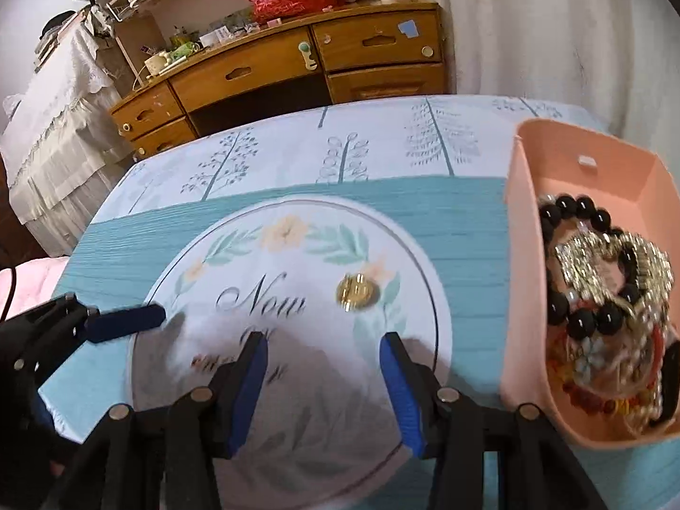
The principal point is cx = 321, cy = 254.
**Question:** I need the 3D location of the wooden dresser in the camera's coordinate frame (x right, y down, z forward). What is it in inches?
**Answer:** (3.8, -22.1, 24.2)

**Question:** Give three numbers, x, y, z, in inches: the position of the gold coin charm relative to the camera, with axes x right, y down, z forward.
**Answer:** (0.6, 0.6, 5.8)

